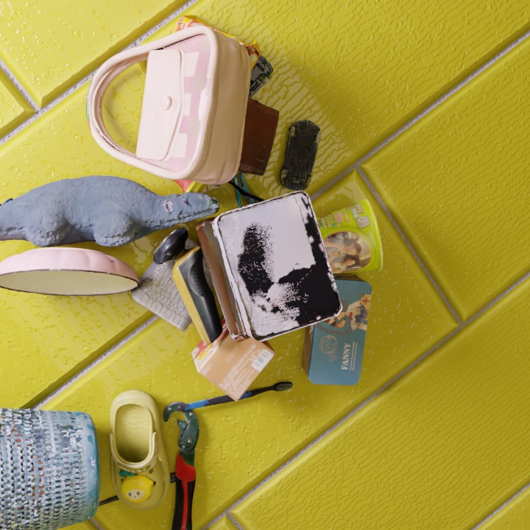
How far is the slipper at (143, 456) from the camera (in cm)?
101.5
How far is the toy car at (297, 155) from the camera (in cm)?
101.2
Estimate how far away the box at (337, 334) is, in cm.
106.0
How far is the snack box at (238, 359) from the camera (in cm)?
101.4
